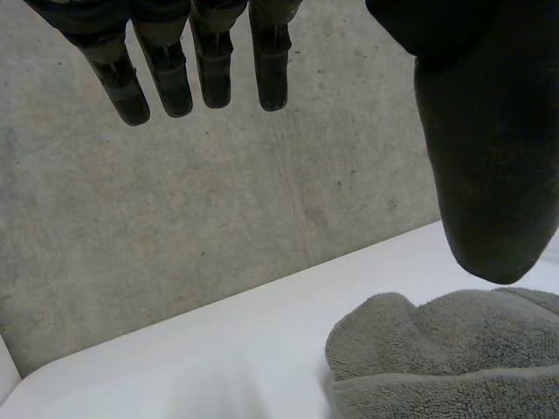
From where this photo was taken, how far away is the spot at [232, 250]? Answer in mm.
679
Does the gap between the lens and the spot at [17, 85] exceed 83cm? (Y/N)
N
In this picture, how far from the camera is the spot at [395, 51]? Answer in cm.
72.2
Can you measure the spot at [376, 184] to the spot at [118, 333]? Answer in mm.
597
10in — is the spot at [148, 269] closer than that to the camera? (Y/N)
N
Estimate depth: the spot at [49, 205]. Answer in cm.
58.6
